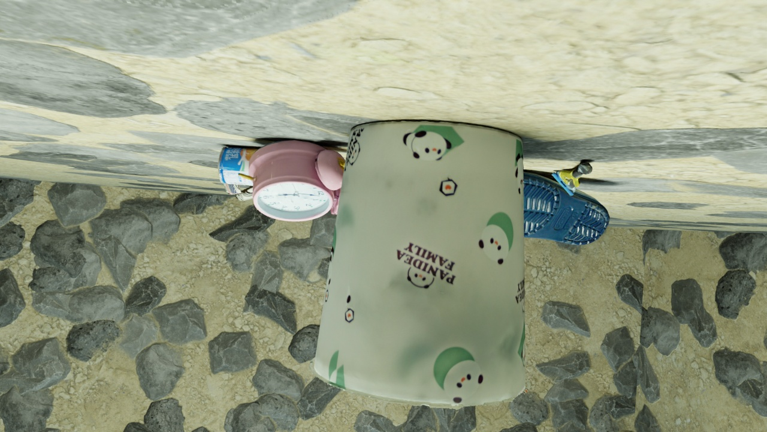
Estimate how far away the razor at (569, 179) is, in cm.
73.2
